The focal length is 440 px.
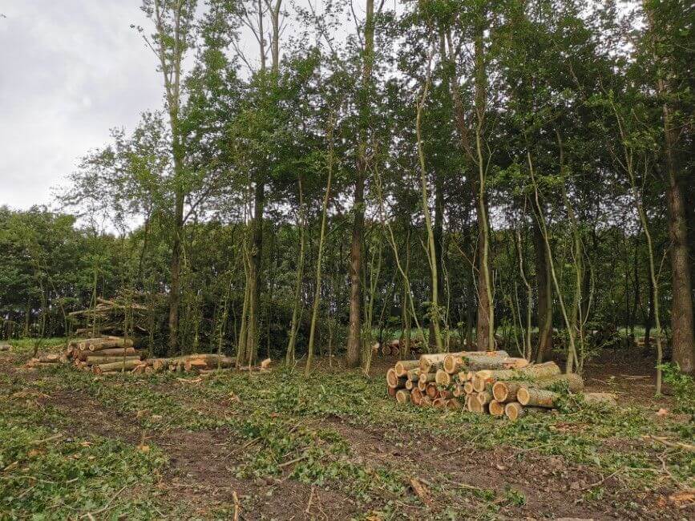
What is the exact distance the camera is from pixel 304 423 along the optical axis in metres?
7.02

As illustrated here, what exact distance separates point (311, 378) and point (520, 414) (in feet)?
19.3

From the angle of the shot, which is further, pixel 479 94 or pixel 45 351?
pixel 45 351

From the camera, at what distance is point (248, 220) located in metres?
14.2

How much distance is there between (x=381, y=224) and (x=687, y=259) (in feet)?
25.3

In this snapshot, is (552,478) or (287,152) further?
(287,152)

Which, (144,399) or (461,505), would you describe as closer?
(461,505)

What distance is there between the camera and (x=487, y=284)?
11305mm

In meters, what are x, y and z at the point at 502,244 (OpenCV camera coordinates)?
(6.68, -0.71, 19.22)

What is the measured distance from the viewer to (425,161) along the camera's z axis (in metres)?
14.3

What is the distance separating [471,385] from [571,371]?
4.52 meters

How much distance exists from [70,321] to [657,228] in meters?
21.9

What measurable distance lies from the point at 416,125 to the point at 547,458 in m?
9.67

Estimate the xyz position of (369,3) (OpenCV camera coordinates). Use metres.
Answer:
(0.73, -8.61, 14.91)

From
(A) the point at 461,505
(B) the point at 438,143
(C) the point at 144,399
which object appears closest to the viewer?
(A) the point at 461,505

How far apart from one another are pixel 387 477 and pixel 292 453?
4.64 feet

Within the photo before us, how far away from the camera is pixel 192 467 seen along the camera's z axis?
5320 mm

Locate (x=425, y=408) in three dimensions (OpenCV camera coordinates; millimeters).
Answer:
(1484, 2822, 8492)

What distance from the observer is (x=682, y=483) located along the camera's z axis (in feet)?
14.9

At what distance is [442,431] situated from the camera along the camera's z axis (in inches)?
265

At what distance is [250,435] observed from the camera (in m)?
6.38

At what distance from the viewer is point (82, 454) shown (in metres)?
5.40

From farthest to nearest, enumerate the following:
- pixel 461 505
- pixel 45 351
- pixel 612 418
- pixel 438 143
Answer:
pixel 45 351
pixel 438 143
pixel 612 418
pixel 461 505
